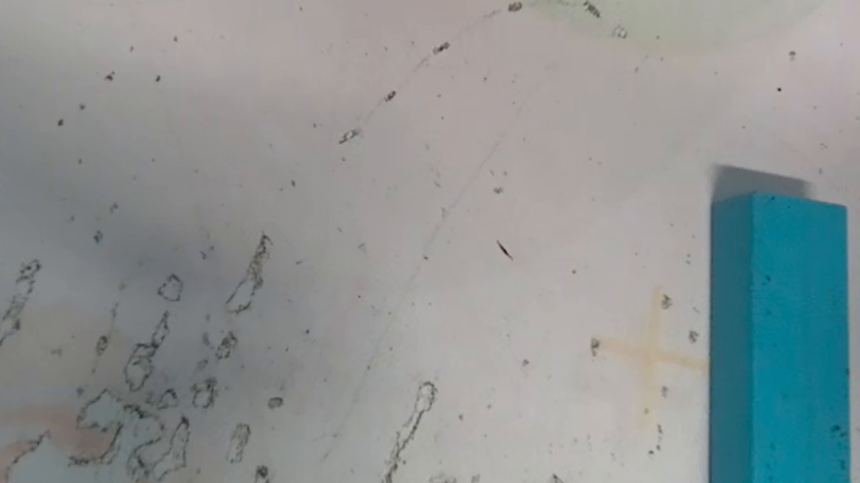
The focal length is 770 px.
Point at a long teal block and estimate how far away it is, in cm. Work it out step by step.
Pixel: (781, 380)
Endpoints: (709, 401), (849, 401)
Apparent span = 849 − 709 = 140 px
Physical span ≈ 3.2 cm
Depth = focal length × physical span / apparent span = 770 × 3.2 / 140 = 17.6 cm
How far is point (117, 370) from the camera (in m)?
0.149
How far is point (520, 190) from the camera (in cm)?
17.7
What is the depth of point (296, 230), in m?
0.161
